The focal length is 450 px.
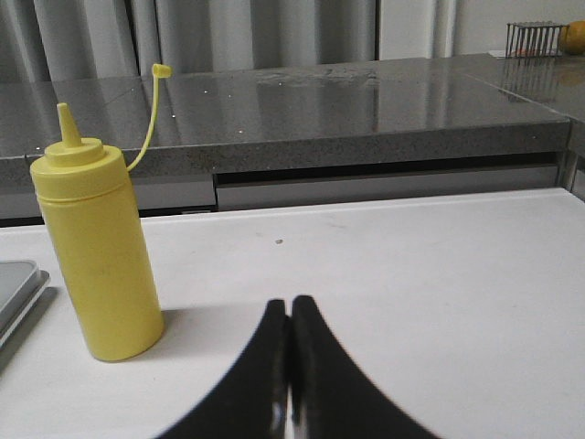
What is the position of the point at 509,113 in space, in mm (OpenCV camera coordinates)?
(296, -128, 610)

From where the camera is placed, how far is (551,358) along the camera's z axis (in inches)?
13.53

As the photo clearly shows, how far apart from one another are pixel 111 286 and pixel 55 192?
0.266ft

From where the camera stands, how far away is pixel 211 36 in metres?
1.162

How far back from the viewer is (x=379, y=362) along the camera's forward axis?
1.150 ft

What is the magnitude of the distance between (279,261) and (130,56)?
2.796 ft

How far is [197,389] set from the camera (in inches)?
13.34

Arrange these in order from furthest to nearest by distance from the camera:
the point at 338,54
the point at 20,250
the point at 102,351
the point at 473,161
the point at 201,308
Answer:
the point at 338,54
the point at 473,161
the point at 20,250
the point at 201,308
the point at 102,351

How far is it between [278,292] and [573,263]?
11.64 inches

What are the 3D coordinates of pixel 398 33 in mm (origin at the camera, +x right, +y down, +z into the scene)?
(270, -433, 1118)

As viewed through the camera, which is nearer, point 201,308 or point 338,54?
point 201,308

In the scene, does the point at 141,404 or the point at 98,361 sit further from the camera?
the point at 98,361

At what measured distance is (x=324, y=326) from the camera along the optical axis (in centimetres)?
9.5

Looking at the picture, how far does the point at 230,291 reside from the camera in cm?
44.8

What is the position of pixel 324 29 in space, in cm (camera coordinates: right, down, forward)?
(8.5, -44.5, 112.4)

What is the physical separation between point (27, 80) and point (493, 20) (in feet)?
3.828

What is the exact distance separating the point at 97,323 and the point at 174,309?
85 millimetres

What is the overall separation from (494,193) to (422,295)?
26.0 centimetres

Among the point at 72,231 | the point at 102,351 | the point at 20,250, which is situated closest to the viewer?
the point at 72,231

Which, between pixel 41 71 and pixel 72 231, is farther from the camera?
pixel 41 71

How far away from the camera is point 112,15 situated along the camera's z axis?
1.068 m

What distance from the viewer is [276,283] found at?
0.456 m

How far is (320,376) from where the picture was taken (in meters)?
0.077
